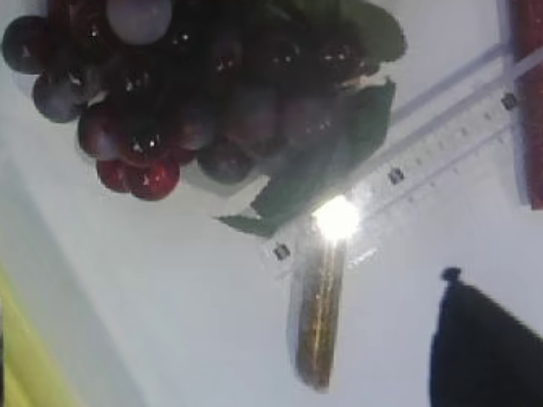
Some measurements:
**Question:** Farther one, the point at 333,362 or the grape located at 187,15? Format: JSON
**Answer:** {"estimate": "point at 333,362"}

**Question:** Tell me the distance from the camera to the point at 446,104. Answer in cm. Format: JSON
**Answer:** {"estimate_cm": 31.1}

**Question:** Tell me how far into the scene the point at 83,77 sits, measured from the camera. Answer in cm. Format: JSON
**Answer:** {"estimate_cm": 23.8}

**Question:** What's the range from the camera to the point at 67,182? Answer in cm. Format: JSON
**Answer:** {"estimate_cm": 28.5}

